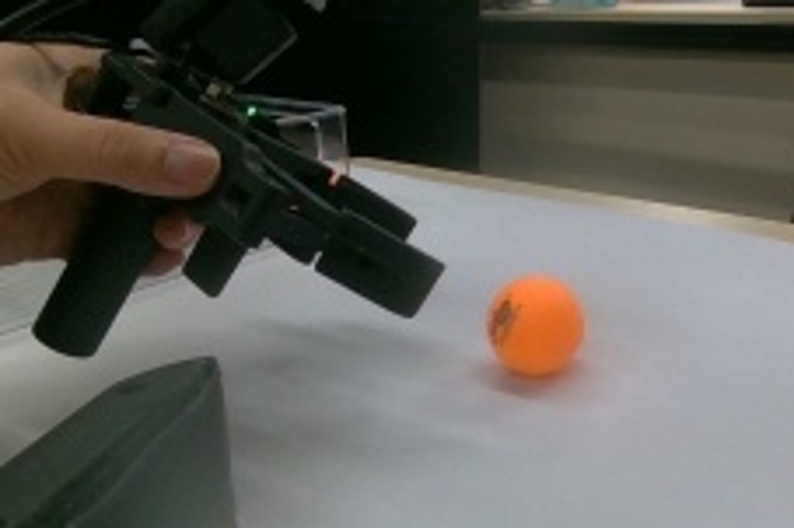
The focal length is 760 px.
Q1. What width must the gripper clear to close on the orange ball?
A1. around 0.037m

